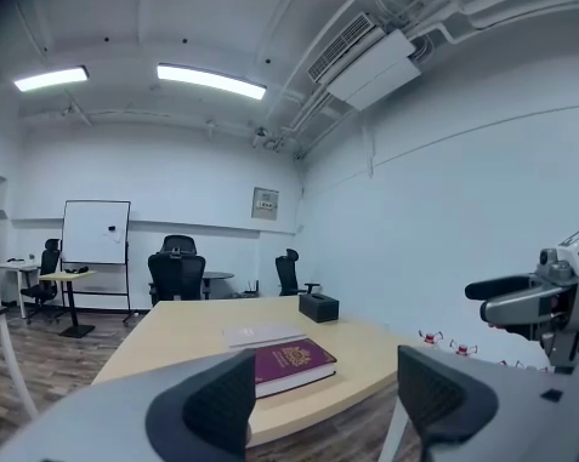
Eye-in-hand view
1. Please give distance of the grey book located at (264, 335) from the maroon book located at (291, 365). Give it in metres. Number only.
0.207
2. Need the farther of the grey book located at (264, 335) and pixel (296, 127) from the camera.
pixel (296, 127)
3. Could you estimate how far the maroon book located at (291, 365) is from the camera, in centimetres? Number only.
35.7
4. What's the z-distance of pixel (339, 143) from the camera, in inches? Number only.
104.5
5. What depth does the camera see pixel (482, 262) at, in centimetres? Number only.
81.5
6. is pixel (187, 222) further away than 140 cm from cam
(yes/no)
yes
